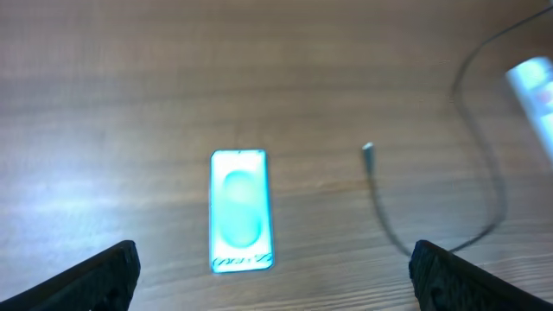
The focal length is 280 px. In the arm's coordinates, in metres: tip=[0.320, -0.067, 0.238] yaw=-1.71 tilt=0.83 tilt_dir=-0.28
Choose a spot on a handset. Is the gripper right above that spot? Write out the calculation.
Handset: at (240, 210)
Going straight down, the gripper lands at: (241, 260)
Gap right in the picture ≈ -0.004 m
Gap up in the picture ≈ 0.057 m
Picture right, in the arm's axes = (cos(yaw), sin(yaw)) = (cos(-1.71), sin(-1.71)) = (-0.139, -0.990)
Picture up, in the arm's axes = (-sin(yaw), cos(yaw)) = (0.990, -0.139)
Move = gap right × picture right + gap up × picture up = -0.004 × (-0.139, -0.990) + 0.057 × (0.990, -0.139) = (0.057, -0.004) m
New position = tip + move = (0.320, -0.067) + (0.057, -0.004) = (0.377, -0.071) m
Distance to move = √(0.057² + (-0.004)²) = 0.057 m
Lined up (within 0.02 m)? 0.057 ≥ 0.02, so no
